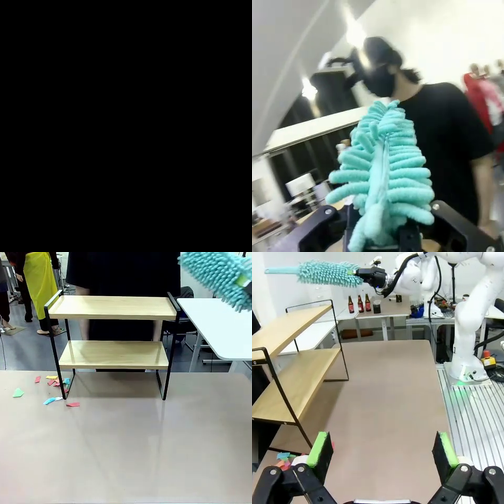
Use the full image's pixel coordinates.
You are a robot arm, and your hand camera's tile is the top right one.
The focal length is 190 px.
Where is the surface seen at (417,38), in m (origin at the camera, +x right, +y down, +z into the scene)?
(1.022, -2.273, 4.508)

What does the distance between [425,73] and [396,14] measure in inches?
71.74

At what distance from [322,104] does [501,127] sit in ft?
21.501

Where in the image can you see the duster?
[383, 168]

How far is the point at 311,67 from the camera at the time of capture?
8.815 feet

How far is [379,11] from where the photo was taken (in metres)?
4.777

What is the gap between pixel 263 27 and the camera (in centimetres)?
137.3

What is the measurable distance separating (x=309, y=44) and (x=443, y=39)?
3.324 m

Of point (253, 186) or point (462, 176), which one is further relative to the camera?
point (253, 186)

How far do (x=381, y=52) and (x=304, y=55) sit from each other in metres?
2.035

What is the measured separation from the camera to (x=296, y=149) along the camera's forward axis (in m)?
6.587

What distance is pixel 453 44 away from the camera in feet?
13.077

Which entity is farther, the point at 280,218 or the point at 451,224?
the point at 280,218

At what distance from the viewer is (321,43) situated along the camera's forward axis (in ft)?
7.357

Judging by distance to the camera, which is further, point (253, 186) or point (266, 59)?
point (253, 186)

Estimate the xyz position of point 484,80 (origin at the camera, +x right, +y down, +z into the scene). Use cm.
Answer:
(134.6, -58.7, 207.2)

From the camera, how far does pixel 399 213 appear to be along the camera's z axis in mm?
86

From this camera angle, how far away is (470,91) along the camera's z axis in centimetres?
204.2
